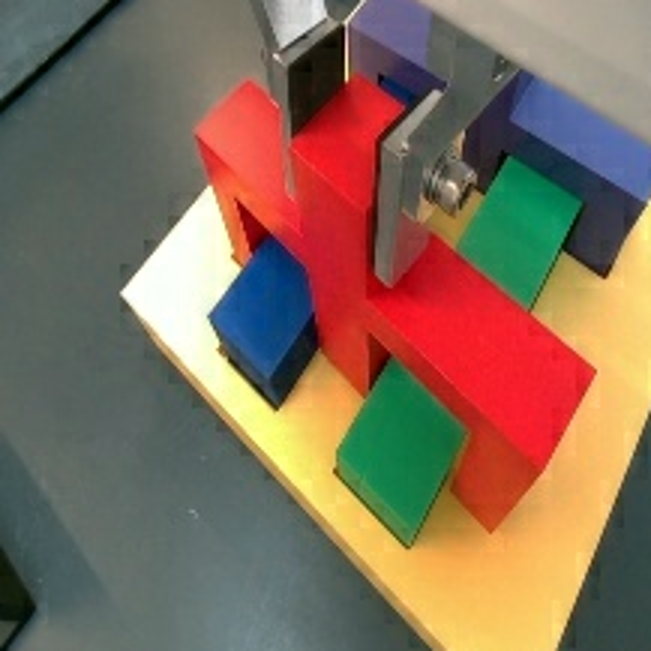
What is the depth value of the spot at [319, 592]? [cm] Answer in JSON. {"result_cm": 23.9}
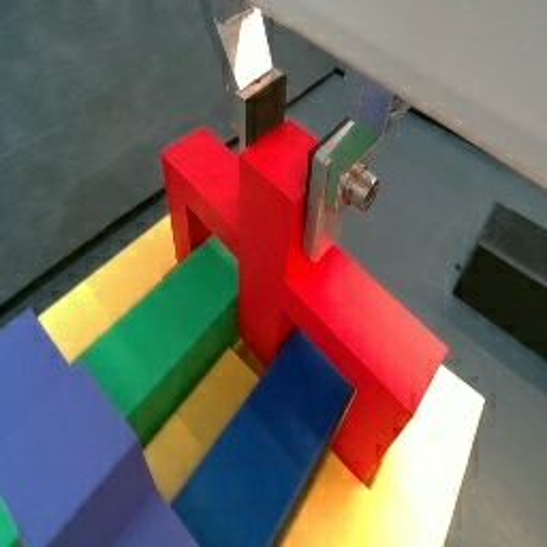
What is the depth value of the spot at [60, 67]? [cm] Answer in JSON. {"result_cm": 29.6}
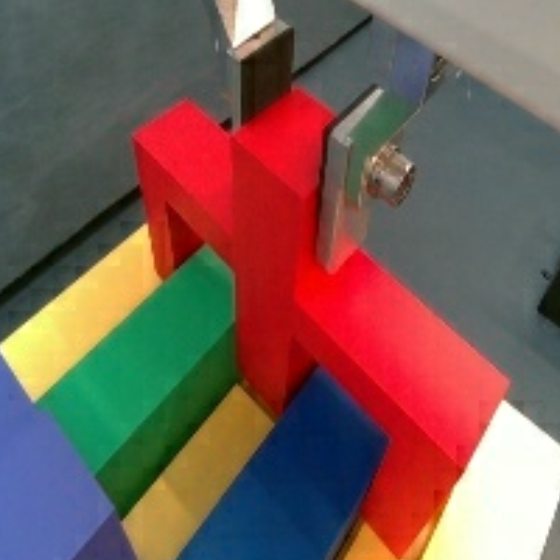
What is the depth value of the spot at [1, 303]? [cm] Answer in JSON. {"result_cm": 29.3}
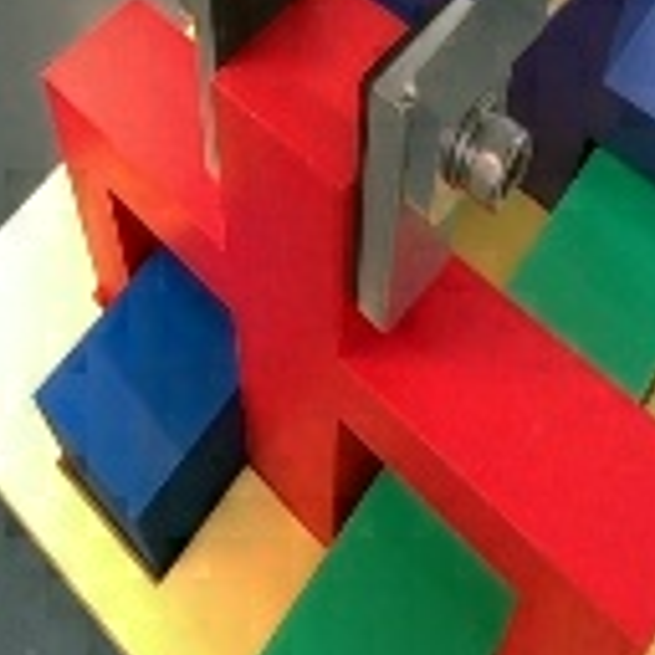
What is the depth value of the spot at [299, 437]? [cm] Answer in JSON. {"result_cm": 18.6}
